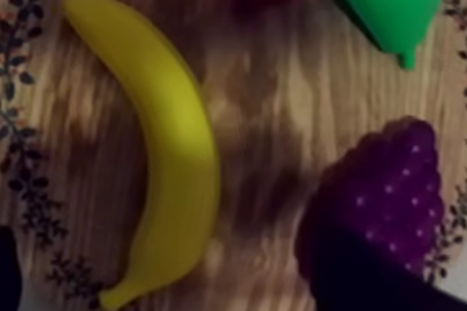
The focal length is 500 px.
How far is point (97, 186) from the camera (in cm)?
23.4
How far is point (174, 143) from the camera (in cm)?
20.8
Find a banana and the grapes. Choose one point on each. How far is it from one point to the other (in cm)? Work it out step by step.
Banana: pixel (172, 152), depth ≈ 20.8 cm
Grapes: pixel (390, 191), depth ≈ 21.9 cm
Offset across the image ≈ 10.2 cm
Depth offset = 21.9 − 20.8 = 1.1 cm
Straight-line distance = √(offset across the image² + depth offset²) = √(10.2² + 1.1²) = 10.3 cm
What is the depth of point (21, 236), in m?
0.224
